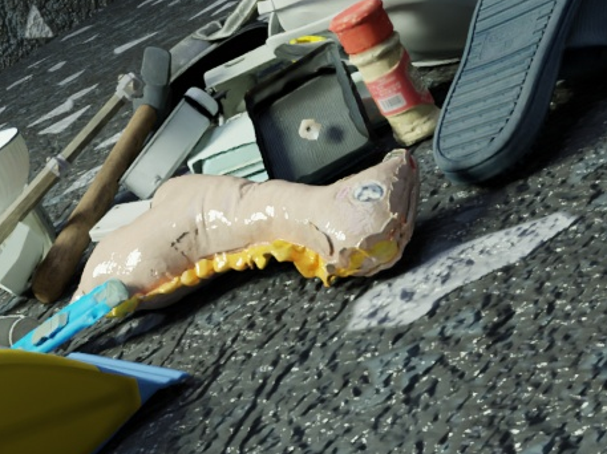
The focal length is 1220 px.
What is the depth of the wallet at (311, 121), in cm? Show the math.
Endpoints: (291, 63), (333, 181)
Actual size ≈ 9.6 cm
Size in pixels = √((333 − 291)² + (181 − 63)²) = 125 px
Depth = focal length × actual size ÷ size in pixels = 1220 × 9.6 ÷ 125 = 93.7 cm
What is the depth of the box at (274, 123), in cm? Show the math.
Endpoints: (187, 169), (354, 89)
Actual size ≈ 15.2 cm
Size in pixels = √((354 − 187)² + (169 − 89)²) = 185 px
Depth = focal length × actual size ÷ size in pixels = 1220 × 15.2 ÷ 185 = 100.2 cm
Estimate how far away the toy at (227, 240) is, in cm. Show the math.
Endpoints: (89, 256), (416, 208)
Actual size ≈ 21.3 cm
Size in pixels = √((416 − 89)² + (256 − 208)²) = 331 px
Depth = focal length × actual size ÷ size in pixels = 1220 × 21.3 ÷ 331 = 78.5 cm
